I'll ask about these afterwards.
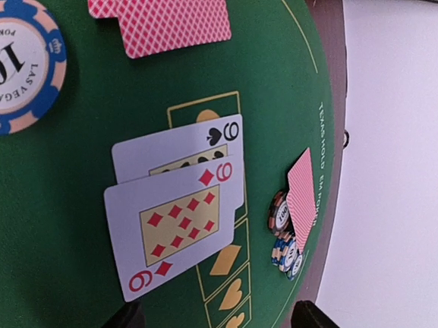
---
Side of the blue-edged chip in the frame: left.
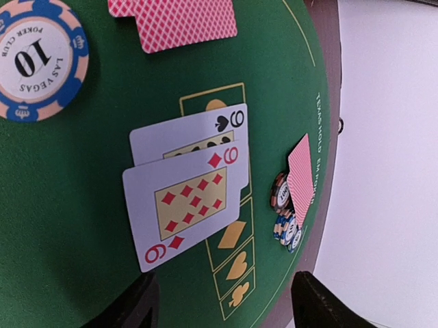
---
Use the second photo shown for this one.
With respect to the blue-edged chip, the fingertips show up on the right side of the frame.
